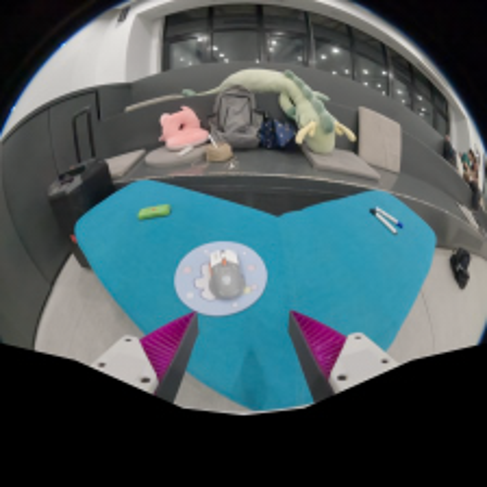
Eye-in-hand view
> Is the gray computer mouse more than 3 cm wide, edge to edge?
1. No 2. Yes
2
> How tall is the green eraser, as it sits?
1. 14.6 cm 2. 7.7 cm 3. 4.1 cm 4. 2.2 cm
4
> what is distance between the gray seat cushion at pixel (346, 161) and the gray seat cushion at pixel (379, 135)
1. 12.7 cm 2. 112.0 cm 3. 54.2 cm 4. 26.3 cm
3
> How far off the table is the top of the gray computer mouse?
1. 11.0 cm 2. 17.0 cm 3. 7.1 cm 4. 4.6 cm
4
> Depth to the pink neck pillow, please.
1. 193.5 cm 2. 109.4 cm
2
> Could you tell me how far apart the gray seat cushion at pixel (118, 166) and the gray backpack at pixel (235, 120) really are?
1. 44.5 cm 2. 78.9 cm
2
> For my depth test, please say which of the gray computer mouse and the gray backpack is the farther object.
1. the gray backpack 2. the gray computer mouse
1
